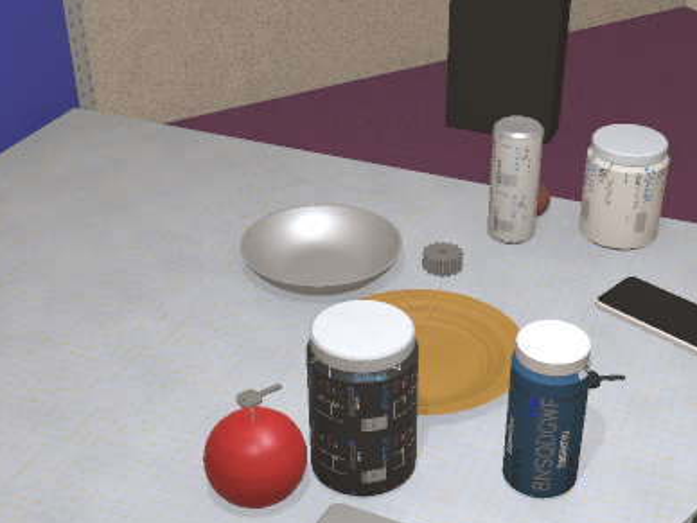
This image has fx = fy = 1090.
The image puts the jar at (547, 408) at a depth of 80.5 cm.
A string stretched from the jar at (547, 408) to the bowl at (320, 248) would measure 44.5 cm.
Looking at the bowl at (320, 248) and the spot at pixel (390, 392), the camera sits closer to the spot at pixel (390, 392).
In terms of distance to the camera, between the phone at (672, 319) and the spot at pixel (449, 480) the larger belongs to the phone at (672, 319).
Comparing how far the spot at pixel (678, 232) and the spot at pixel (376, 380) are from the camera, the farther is the spot at pixel (678, 232).
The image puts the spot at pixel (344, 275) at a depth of 114.5 cm.
